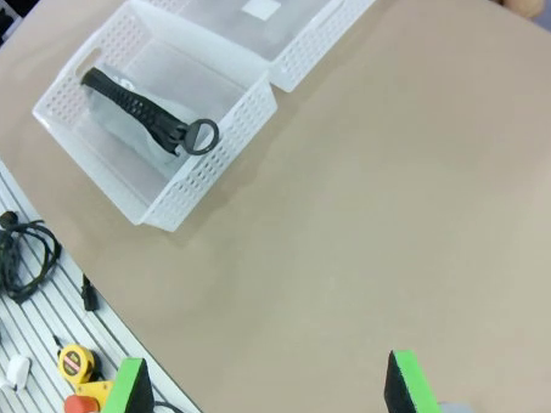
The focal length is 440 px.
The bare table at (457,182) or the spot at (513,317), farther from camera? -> As for the bare table at (457,182) and the spot at (513,317), the farther away is the bare table at (457,182).
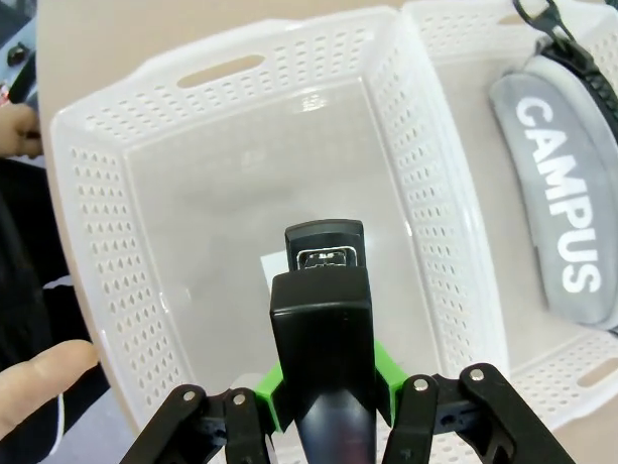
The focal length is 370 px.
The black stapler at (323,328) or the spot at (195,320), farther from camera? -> As for the black stapler at (323,328) and the spot at (195,320), the farther away is the spot at (195,320).
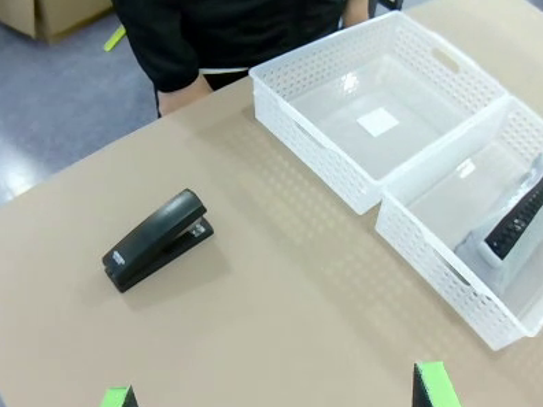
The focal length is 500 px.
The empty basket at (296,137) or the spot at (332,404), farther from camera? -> As for the empty basket at (296,137) and the spot at (332,404), the farther away is the empty basket at (296,137).
